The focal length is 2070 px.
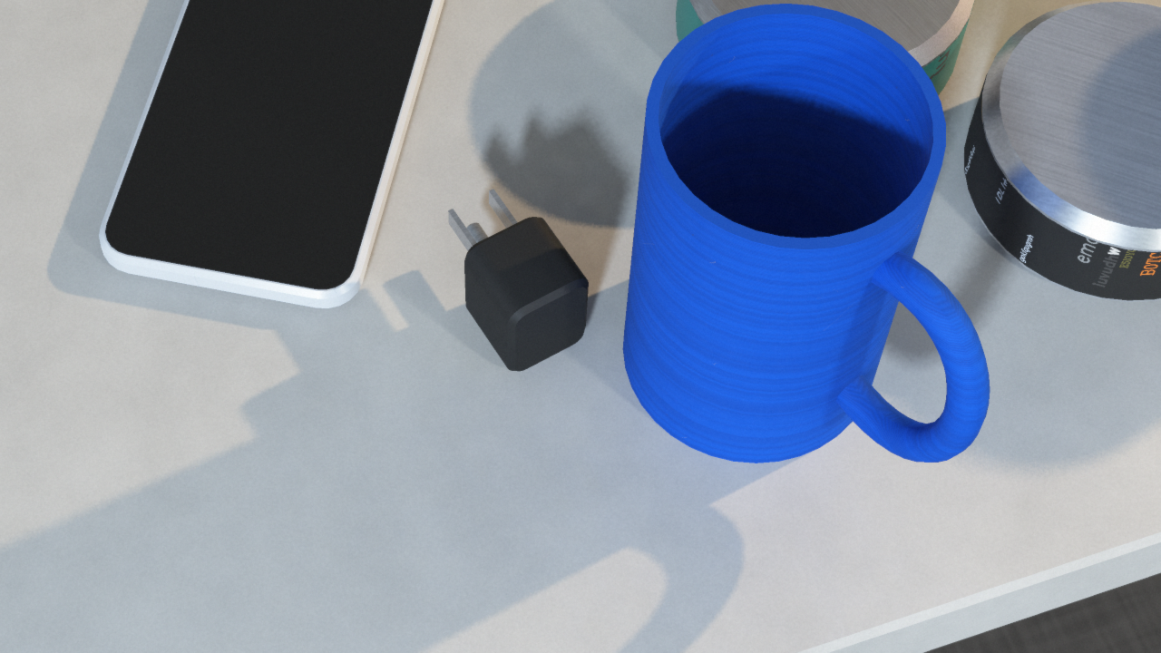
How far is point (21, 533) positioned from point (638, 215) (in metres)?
0.180

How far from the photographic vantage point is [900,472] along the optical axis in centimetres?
55.1

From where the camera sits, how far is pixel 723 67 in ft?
1.658

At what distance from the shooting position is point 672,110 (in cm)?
50.1

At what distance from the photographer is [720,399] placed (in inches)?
20.65

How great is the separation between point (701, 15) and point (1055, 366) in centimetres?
13.9

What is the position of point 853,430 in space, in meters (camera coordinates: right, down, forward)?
(0.073, 0.028, 0.557)

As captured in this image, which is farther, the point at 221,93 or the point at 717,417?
the point at 221,93

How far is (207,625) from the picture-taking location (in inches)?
20.60

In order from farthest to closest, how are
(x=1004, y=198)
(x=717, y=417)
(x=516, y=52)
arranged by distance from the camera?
(x=516, y=52), (x=1004, y=198), (x=717, y=417)

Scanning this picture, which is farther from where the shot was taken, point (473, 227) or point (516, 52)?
point (516, 52)

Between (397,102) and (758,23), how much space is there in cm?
14.0

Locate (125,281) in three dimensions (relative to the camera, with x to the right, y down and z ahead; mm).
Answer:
(-126, -12, 573)

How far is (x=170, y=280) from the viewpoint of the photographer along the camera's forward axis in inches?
22.51

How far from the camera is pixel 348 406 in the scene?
21.88 inches

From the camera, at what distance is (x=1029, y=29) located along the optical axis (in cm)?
58.4

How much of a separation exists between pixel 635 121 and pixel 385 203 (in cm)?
7.7
